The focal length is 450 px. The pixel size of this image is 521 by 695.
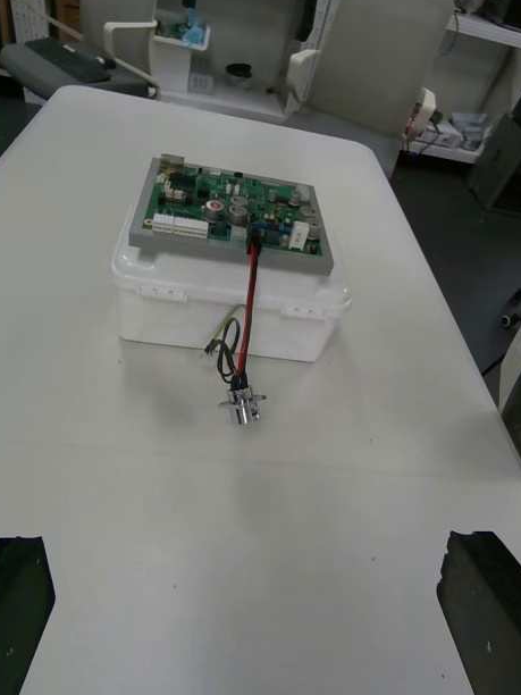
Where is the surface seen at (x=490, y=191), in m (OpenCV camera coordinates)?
(1.326, -0.900, 2.552)

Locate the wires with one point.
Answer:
(246, 311)

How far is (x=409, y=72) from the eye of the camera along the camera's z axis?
1.705 metres

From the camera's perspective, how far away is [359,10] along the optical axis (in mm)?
1647

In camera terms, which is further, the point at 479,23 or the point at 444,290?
the point at 479,23

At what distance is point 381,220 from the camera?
0.854 m

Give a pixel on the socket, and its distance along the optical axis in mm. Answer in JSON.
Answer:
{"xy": [242, 405], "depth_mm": 386}

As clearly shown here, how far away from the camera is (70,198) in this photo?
0.687 m

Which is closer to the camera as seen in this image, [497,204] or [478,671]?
[478,671]

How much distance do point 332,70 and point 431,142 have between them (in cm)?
115.9

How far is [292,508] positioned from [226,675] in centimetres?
14.0

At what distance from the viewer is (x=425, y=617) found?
0.369 meters

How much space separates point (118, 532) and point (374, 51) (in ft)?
6.342

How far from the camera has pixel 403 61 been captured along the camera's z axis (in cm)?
169.3

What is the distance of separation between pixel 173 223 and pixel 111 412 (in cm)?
19.4

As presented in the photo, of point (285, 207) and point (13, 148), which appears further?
point (13, 148)

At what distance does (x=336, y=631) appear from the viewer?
347mm

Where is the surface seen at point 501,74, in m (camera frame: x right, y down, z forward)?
(1.480, -1.682, 2.720)

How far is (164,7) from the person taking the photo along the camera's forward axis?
2.227m
